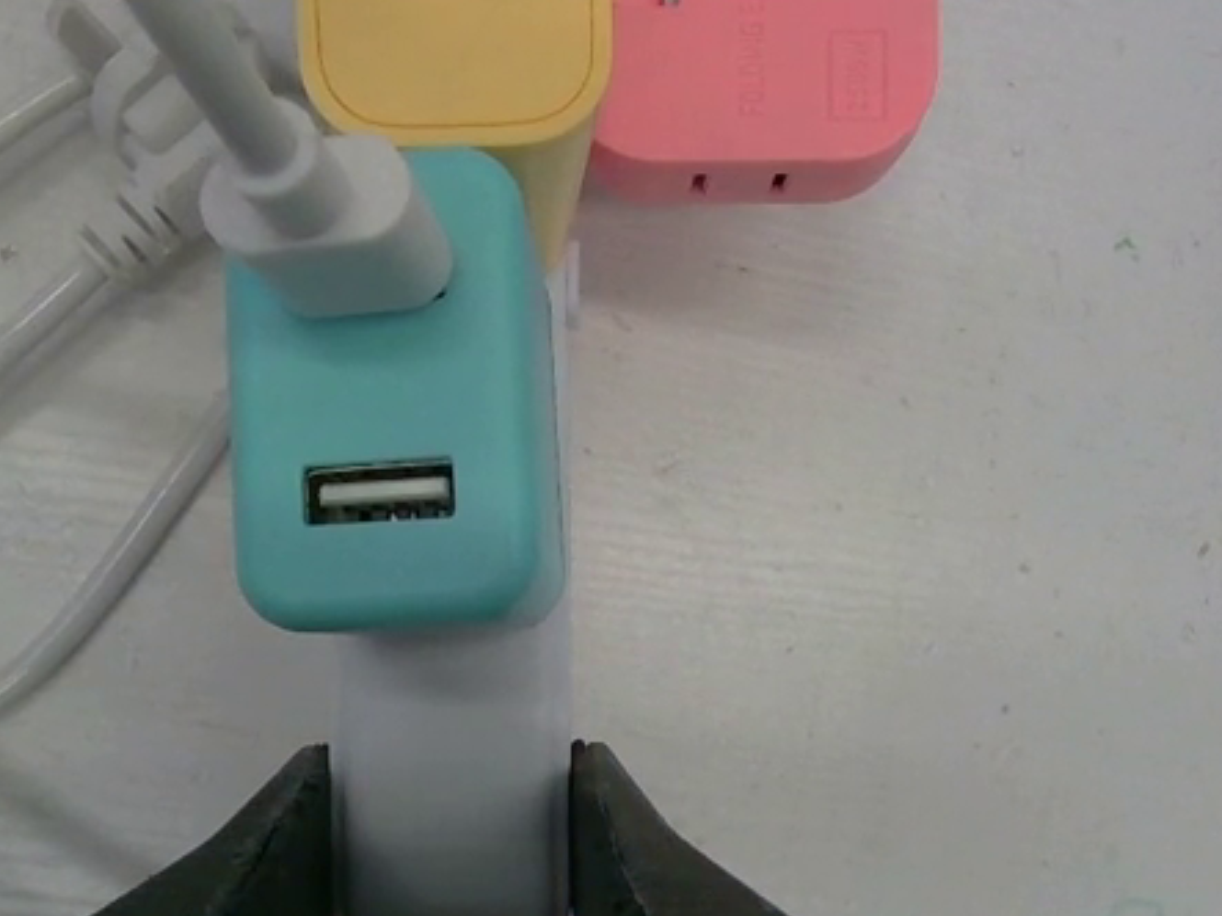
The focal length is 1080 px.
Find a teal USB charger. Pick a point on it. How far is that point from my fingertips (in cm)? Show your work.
Where the fingertips would meet: pixel (460, 763), depth ≈ 14.8 cm
Teal USB charger: pixel (395, 437), depth ≈ 10.0 cm
Ahead = object depth - fingertip depth = 10.0 - 14.8 = -4.8 cm
Right of the fingertips ≈ -0.3 cm
Down from the fingertips ≈ -3.8 cm
Distance = √(ahead² + right² + down²) = √((-4.8)² + (-0.3)² + (-3.8)²) = 6.1 cm
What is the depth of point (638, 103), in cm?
16.1
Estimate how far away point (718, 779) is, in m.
0.216
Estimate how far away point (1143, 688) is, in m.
0.231
